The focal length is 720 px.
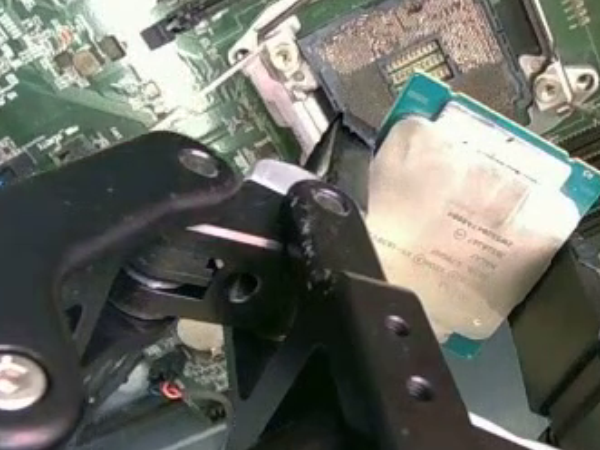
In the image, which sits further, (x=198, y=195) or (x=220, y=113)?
(x=220, y=113)

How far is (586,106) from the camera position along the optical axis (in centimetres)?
22.9

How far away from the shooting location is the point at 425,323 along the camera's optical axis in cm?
9.0

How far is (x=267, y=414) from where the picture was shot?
3.87 inches

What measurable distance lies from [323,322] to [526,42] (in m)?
0.163

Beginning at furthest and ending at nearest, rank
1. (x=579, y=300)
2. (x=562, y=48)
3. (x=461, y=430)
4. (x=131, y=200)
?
(x=562, y=48)
(x=579, y=300)
(x=131, y=200)
(x=461, y=430)

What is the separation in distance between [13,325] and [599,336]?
0.095 metres

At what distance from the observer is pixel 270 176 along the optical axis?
12.9cm

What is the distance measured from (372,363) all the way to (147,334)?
0.039 meters

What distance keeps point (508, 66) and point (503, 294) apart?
10.2 centimetres

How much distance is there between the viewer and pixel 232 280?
0.114 m

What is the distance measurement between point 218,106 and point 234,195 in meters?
0.136

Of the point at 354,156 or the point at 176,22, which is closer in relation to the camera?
the point at 354,156

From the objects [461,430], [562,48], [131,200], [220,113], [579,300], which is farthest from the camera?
[220,113]

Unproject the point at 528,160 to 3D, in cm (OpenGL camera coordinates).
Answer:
(4.5, 1.3, -13.6)

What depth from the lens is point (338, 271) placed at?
9.8cm

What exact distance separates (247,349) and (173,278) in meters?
0.016

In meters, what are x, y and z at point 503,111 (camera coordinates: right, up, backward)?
(0.066, 0.037, -0.230)

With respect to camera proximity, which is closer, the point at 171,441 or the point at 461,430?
the point at 461,430

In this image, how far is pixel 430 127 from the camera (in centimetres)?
13.5

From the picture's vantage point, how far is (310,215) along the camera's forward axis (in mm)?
110

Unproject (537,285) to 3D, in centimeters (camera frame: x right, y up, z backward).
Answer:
(5.1, -1.3, -14.8)

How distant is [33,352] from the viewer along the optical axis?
7.0 cm
